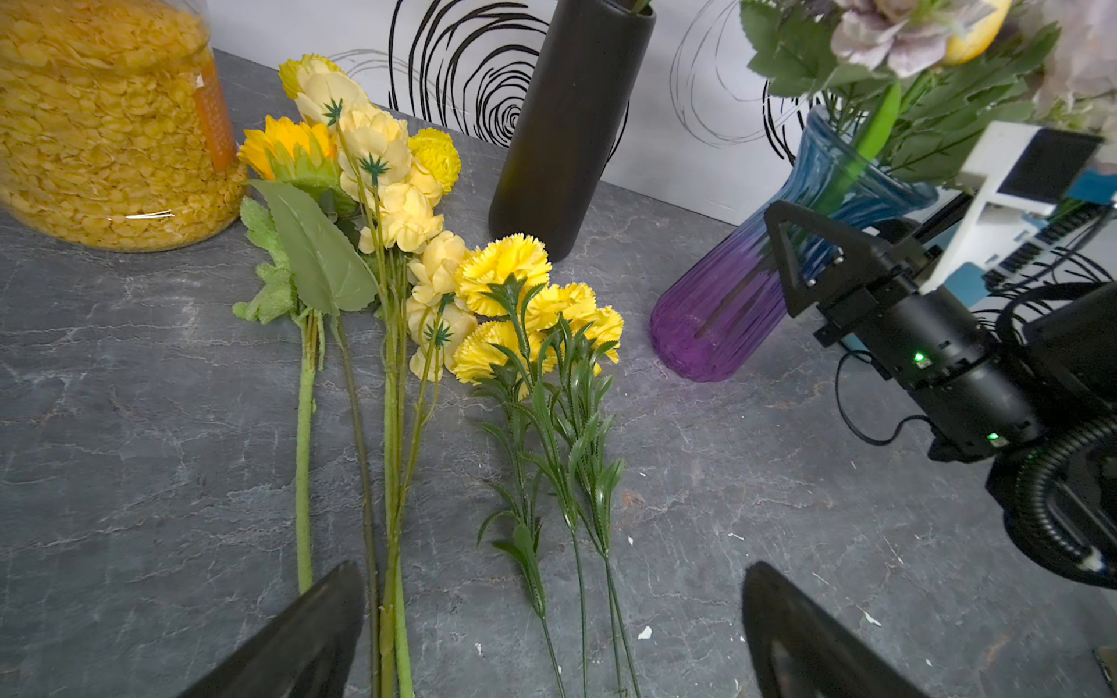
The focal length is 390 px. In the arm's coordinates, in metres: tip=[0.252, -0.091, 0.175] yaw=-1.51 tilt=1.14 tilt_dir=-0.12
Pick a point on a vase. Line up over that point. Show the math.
Vase: at (719, 315)
Spot straight below the gripper: (444, 625)
Gap right in the image ≈ 0.197 m
Gap up in the image ≈ 0.219 m
Image right, in the arm's axes = (cos(yaw), sin(yaw)) = (cos(-1.51), sin(-1.51)) = (0.061, -0.998)
Image up, in the arm's axes = (-sin(yaw), cos(yaw)) = (0.998, 0.061)
Move = gap right × image right + gap up × image up = 0.197 × (0.061, -0.998) + 0.219 × (0.998, 0.061) = (0.231, -0.183) m
Target = tip + move = (0.252, -0.091) + (0.231, -0.183) = (0.483, -0.274) m
Distance to move = √(0.231² + (-0.183)²) = 0.295 m
Lined up before the move (within 0.02 m)? 0.295 ≥ 0.02, so no
